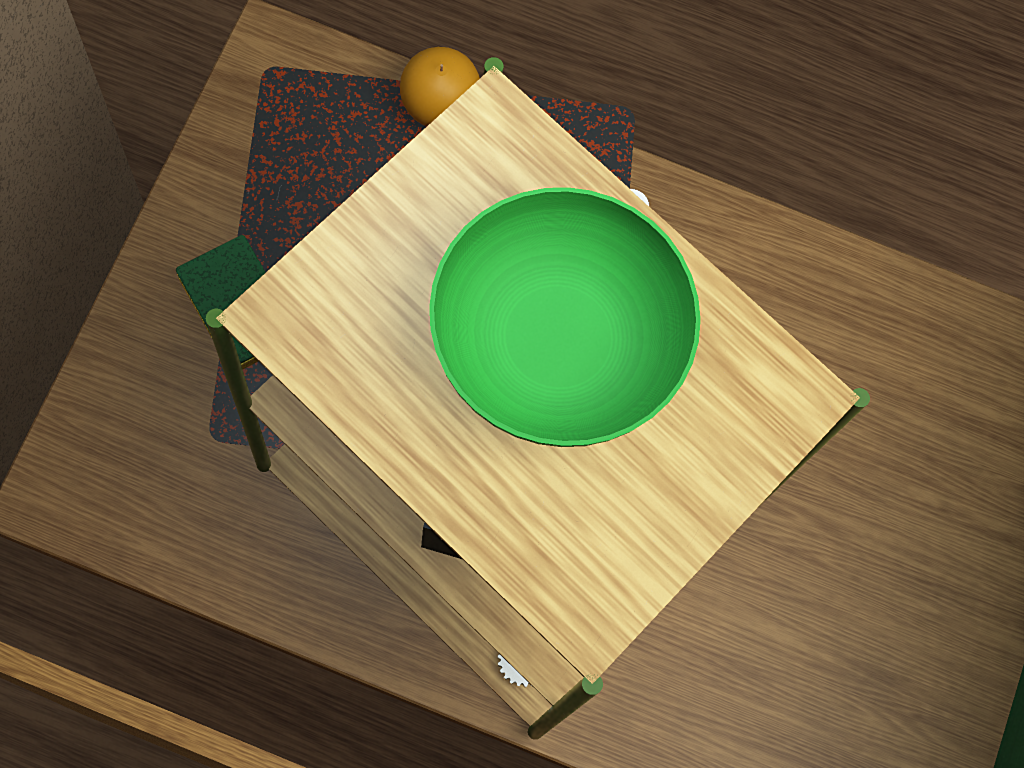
(1) Tell me how far into the scene the bowl at (x=564, y=317) sits, measured from the camera. I need it in meters. Number only.
Solution: 1.1
(2) Check whether the distance from the camera to the spot at (x=450, y=32) is below 4.8 m. (Y/N)
Solution: Y
(3) Report the depth value at the spot at (x=358, y=548). I need it in meters. Number only.
Solution: 1.4
